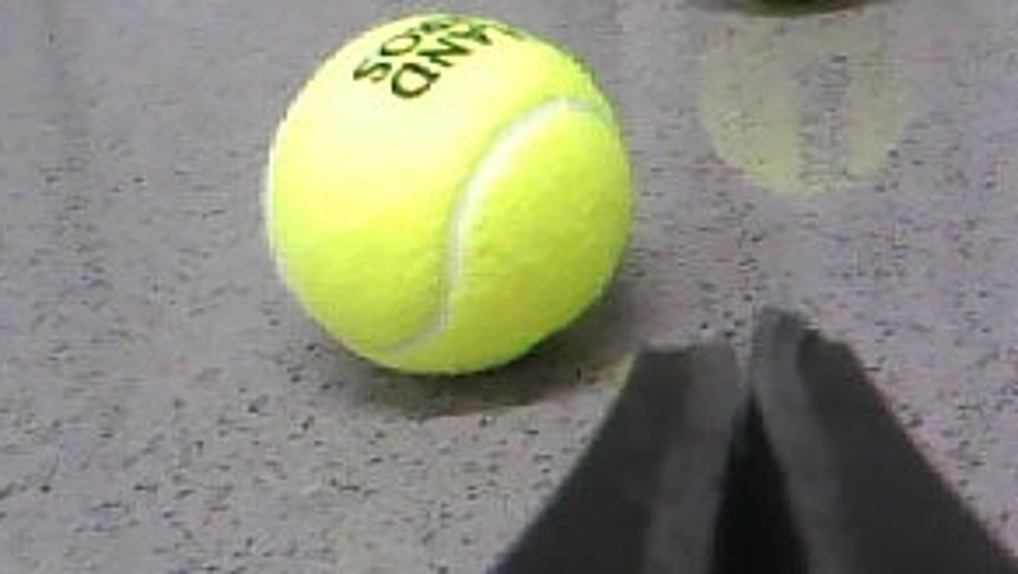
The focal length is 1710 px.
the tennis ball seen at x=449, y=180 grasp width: 2.7 in.
